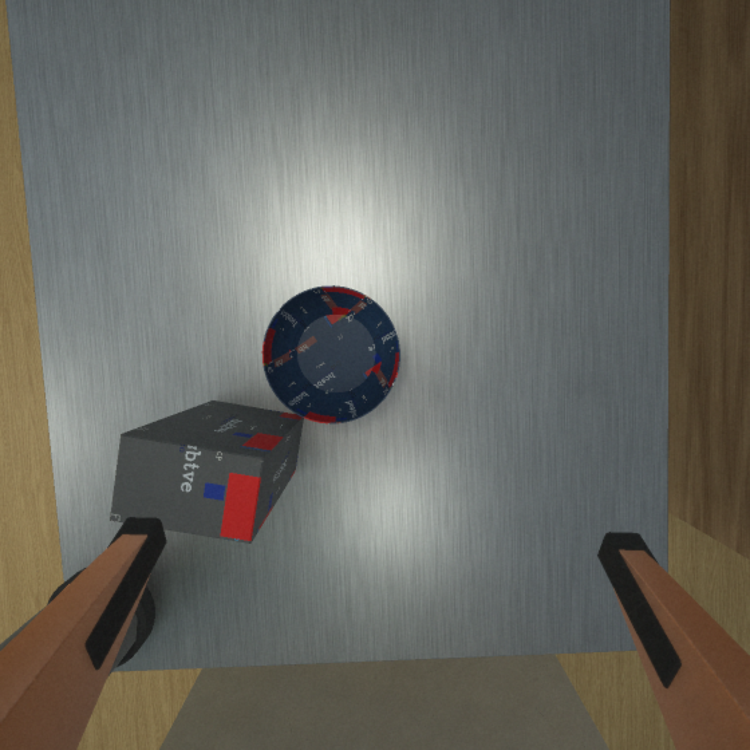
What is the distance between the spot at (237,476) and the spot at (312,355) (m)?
0.159 m

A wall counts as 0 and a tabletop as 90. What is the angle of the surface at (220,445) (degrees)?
2°

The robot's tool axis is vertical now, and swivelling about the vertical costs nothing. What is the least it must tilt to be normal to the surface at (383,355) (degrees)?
55°

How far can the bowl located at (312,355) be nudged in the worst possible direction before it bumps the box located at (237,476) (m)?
0.008 m

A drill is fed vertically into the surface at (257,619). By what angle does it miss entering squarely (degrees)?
0°

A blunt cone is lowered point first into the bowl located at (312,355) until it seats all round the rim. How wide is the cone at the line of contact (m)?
0.105 m

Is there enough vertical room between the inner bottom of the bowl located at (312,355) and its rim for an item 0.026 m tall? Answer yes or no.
Yes

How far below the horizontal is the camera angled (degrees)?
86°

